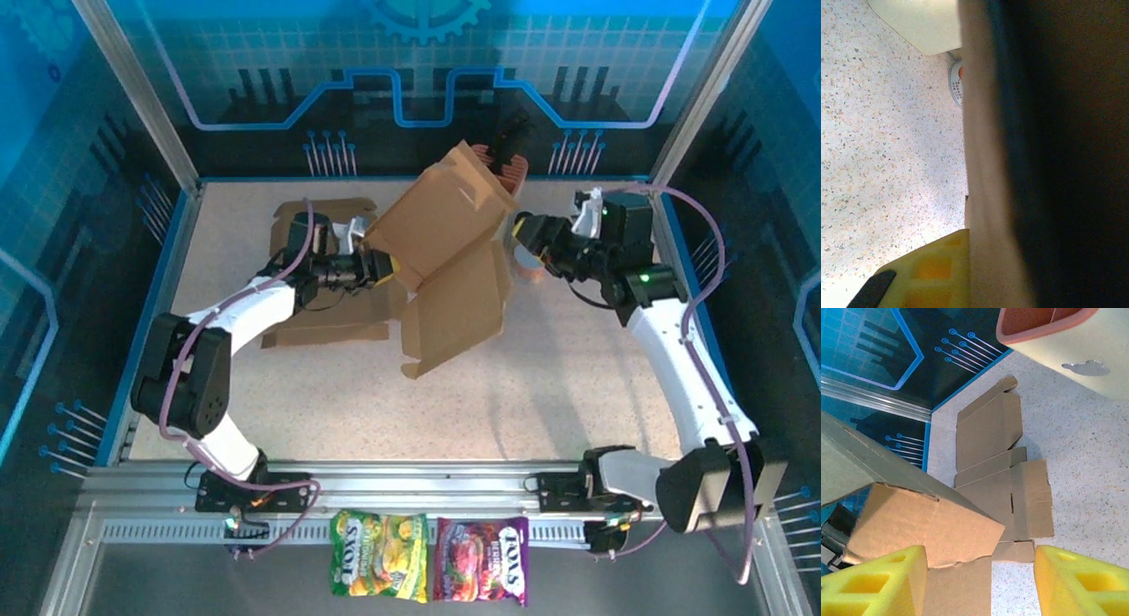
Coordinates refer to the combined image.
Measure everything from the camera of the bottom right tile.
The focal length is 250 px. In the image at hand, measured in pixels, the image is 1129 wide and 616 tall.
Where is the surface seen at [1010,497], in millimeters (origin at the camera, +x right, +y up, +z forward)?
(68, -68, 485)

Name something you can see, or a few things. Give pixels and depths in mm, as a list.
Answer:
- box (925,532): 125 mm

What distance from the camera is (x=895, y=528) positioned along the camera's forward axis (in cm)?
11.3

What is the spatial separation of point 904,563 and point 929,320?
23.08 inches

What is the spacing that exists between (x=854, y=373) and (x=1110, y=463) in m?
0.727

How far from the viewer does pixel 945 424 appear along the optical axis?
812 mm

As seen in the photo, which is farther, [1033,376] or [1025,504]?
[1033,376]

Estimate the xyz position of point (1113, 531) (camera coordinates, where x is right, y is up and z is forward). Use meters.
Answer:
(0.183, -0.092, 0.328)

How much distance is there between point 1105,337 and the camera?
0.199 metres

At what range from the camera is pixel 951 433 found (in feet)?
2.511

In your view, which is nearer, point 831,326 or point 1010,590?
point 1010,590

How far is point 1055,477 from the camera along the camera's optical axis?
420 millimetres

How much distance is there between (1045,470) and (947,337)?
393mm

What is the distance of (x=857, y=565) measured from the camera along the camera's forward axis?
0.073 m

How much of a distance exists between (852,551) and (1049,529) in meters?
0.356

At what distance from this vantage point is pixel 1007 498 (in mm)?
489

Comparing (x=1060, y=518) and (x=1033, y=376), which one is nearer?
(x=1060, y=518)

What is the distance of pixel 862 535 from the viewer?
4.16 inches
